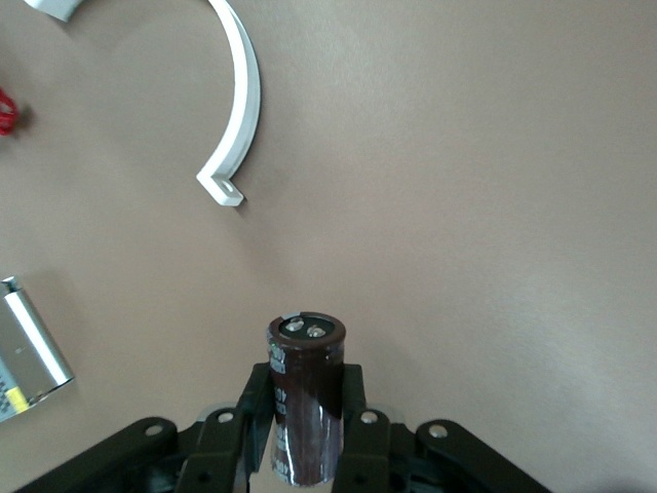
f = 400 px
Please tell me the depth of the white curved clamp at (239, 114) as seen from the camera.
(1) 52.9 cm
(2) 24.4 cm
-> (2)
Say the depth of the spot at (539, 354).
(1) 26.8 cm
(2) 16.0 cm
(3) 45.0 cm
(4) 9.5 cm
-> (1)
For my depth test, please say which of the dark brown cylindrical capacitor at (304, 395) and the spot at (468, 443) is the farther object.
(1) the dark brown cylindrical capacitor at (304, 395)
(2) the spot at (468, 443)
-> (1)
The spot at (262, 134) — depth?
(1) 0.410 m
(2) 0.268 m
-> (2)
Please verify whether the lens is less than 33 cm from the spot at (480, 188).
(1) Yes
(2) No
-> (1)
